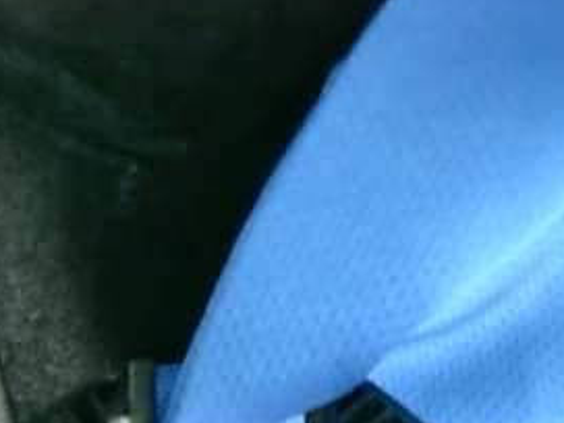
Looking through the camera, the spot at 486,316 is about 0.140 m away.
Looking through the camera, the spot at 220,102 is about 0.160 m away.
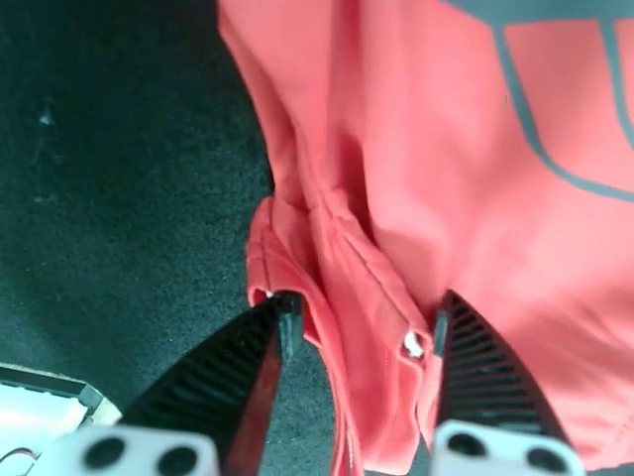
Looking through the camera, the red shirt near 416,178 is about 0.135 m away.
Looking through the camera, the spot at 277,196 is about 0.145 m away.
